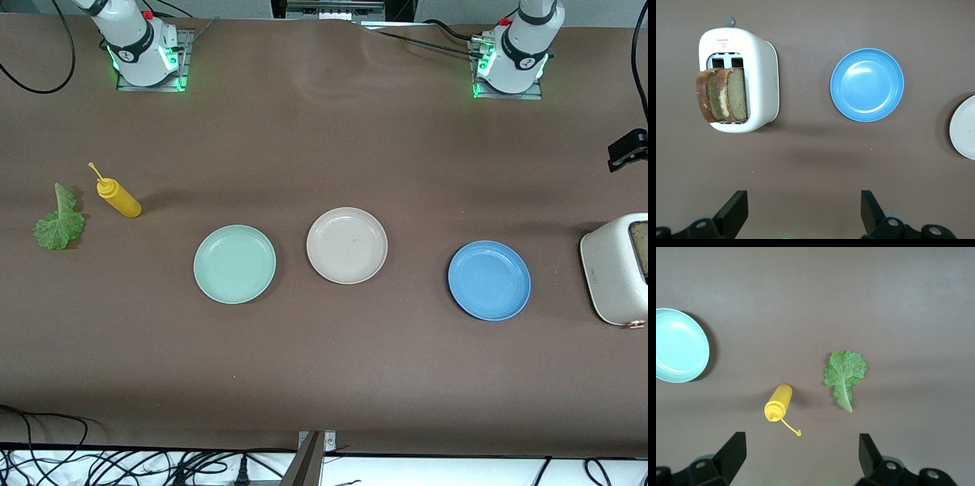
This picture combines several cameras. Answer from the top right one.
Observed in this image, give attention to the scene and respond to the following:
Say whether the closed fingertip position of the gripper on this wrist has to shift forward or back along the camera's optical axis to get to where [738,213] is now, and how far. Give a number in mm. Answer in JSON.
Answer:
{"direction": "back", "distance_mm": 30}

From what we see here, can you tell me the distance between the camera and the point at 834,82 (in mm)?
533

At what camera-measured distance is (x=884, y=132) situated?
1.874 ft

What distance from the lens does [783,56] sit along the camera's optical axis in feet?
1.78

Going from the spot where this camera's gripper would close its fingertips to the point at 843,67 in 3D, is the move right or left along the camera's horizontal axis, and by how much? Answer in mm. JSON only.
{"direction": "right", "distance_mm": 83}

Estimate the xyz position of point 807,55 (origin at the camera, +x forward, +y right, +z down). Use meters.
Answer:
(0.540, -0.027, -0.184)

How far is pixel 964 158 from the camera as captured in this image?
0.57 meters

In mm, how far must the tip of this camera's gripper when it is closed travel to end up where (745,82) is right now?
312

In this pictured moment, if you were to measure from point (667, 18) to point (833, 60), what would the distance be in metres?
0.48

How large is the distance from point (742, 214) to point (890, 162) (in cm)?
53.0

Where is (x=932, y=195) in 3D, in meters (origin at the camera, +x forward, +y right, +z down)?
(0.602, 0.364, 0.232)

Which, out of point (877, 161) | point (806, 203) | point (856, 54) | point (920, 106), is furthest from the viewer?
point (806, 203)

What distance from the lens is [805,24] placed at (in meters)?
0.52

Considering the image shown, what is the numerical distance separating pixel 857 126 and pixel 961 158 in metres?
0.33

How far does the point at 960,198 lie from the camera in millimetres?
598

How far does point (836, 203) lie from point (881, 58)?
1.509 feet

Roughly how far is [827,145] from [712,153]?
37.0 cm

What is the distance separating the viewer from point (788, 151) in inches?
23.60

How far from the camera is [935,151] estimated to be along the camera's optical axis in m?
0.57

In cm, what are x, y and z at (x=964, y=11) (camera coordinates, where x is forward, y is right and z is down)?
(49.6, 38.1, -28.5)

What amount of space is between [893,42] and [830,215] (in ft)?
1.85

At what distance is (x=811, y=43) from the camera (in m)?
0.53

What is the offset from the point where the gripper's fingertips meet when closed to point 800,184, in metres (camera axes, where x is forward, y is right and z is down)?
(0.455, -0.044, 0.139)

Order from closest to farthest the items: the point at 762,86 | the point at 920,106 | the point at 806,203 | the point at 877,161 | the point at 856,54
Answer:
the point at 762,86 → the point at 856,54 → the point at 920,106 → the point at 877,161 → the point at 806,203

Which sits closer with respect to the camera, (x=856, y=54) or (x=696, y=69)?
(x=856, y=54)

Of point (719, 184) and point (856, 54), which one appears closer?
point (856, 54)

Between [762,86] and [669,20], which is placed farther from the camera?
[669,20]
